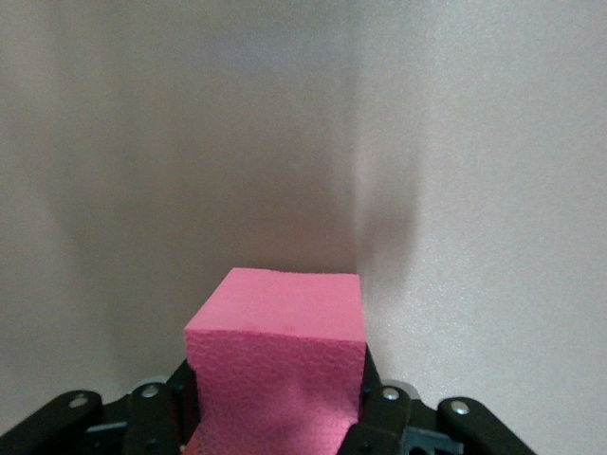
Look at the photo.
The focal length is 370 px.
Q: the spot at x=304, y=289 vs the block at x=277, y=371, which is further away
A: The spot at x=304, y=289
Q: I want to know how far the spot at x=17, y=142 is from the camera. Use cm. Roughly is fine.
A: 19 centimetres
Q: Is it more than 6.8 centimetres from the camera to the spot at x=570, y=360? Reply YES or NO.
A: YES
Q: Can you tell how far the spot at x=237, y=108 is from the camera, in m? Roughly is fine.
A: 0.17 metres
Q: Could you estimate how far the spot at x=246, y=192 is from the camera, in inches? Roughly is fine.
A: 7 inches
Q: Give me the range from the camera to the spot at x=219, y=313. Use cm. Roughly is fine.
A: 13 centimetres
